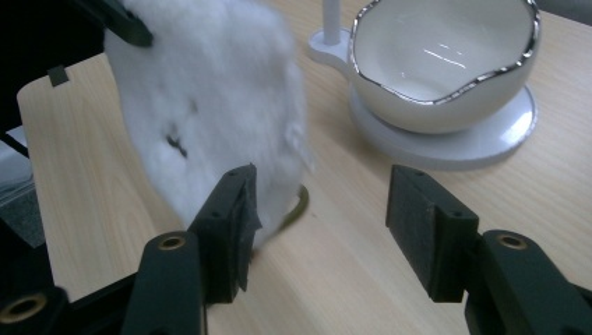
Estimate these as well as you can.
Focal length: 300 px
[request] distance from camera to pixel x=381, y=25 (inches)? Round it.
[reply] 10 in
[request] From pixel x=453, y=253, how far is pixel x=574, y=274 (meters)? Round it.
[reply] 0.19 m
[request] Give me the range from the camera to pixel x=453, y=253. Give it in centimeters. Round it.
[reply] 7 cm
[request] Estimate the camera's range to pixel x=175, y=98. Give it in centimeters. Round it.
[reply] 15 cm
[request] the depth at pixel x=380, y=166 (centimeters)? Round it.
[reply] 26 cm
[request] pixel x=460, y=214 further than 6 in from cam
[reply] No
